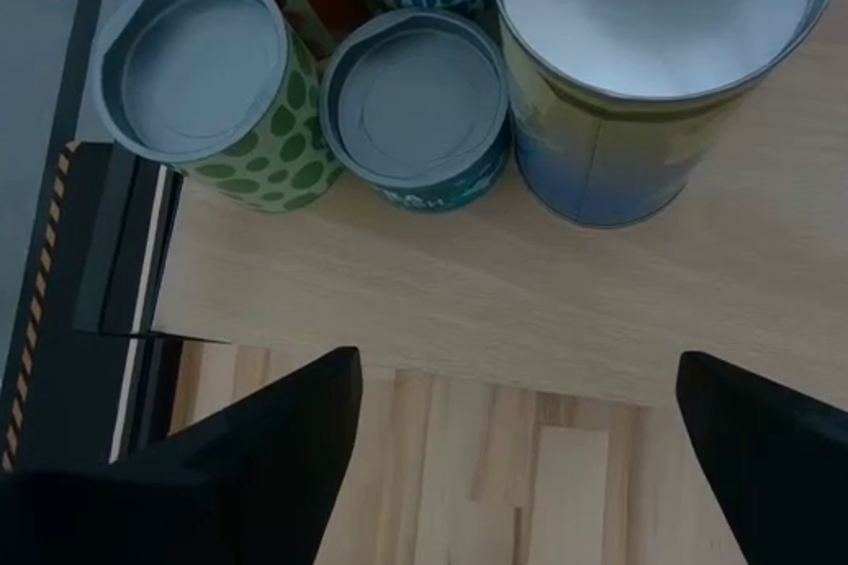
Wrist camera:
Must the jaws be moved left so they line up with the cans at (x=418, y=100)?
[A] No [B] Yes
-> B
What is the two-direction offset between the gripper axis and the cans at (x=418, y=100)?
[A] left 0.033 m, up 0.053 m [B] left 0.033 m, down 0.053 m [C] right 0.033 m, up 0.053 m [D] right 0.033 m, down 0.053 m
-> A
